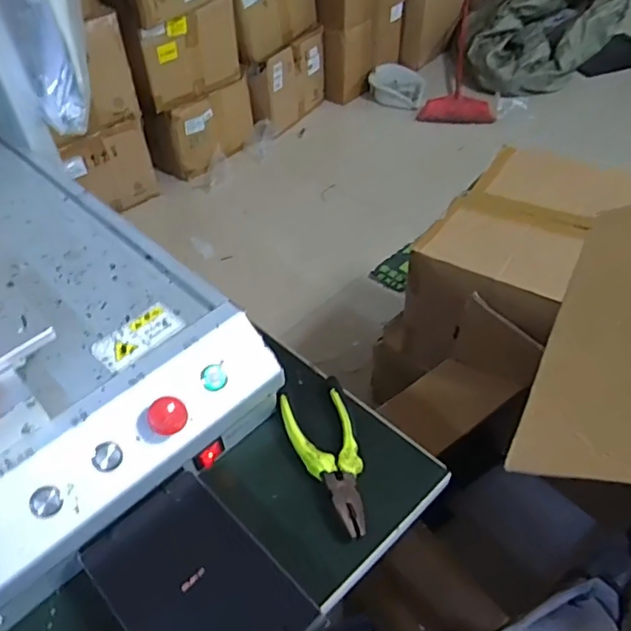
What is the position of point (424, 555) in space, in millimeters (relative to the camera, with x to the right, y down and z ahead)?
(129, 290, 646)

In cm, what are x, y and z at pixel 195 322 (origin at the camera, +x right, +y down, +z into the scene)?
(-9.9, 0.6, 43.6)

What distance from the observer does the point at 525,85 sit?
260.7 cm

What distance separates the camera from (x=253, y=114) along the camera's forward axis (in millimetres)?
2286

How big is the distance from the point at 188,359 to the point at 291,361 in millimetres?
159

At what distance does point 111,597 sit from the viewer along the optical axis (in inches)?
13.75

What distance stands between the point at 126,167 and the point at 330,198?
76.5 cm

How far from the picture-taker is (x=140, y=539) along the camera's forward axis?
379 millimetres

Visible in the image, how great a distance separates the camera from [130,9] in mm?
1698

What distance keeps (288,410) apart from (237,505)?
9.5 centimetres

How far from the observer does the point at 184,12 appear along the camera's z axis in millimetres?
1820

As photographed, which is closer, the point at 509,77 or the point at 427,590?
the point at 427,590

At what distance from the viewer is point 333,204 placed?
6.788 ft

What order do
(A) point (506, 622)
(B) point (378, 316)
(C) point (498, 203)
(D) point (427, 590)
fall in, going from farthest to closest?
(B) point (378, 316) > (C) point (498, 203) > (D) point (427, 590) > (A) point (506, 622)

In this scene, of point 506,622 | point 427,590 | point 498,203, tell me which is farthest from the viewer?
point 498,203

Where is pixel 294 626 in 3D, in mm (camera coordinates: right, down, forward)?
(-15, 203, 338)

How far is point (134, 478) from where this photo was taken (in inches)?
15.02

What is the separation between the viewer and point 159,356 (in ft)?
1.348

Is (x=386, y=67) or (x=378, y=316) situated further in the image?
(x=386, y=67)

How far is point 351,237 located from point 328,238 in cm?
8.1

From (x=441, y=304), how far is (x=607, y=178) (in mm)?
353

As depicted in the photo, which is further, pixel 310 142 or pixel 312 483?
pixel 310 142

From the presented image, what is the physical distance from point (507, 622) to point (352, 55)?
238.4cm
